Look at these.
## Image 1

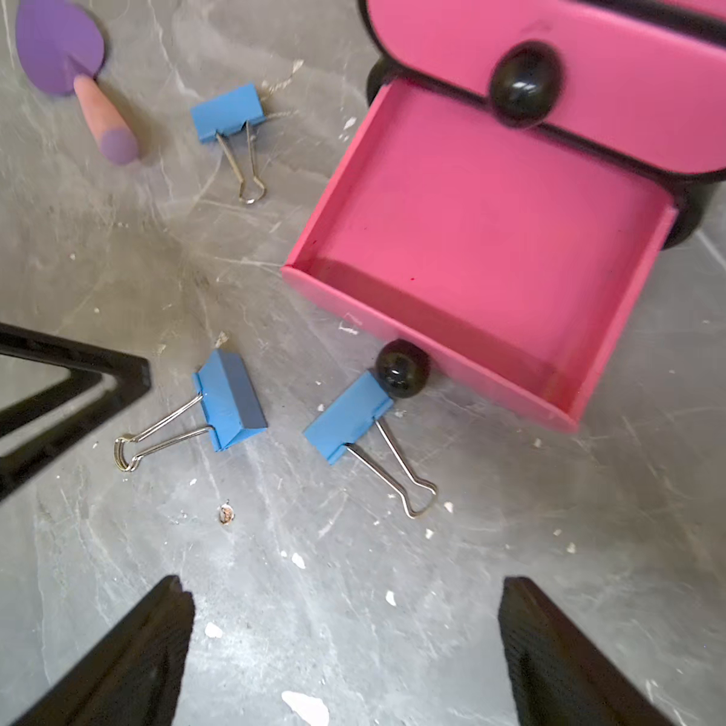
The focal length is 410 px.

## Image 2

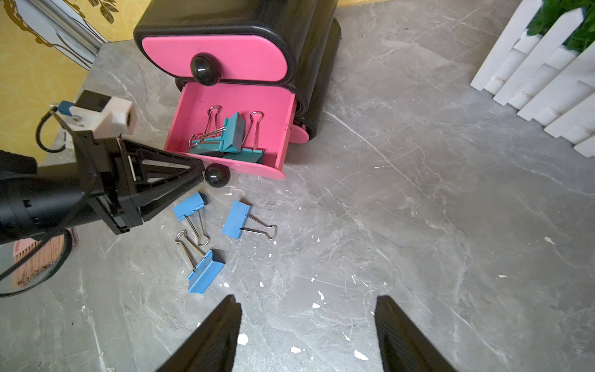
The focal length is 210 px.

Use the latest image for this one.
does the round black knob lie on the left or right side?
Left.

